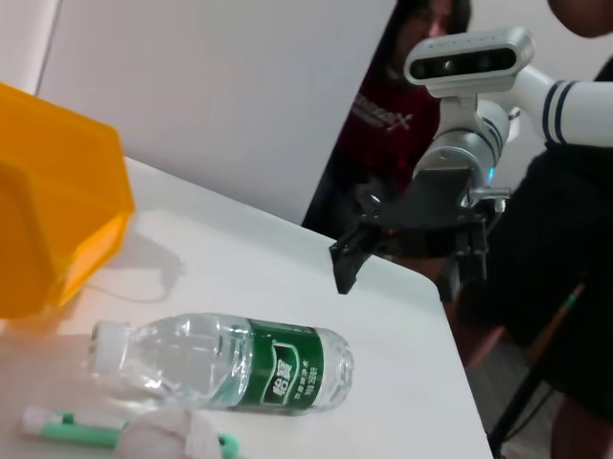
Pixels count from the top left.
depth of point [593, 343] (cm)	131.1
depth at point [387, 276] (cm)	74.2
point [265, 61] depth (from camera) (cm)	76.2
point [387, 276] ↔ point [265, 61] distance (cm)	32.1
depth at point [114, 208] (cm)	46.9
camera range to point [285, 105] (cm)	77.9
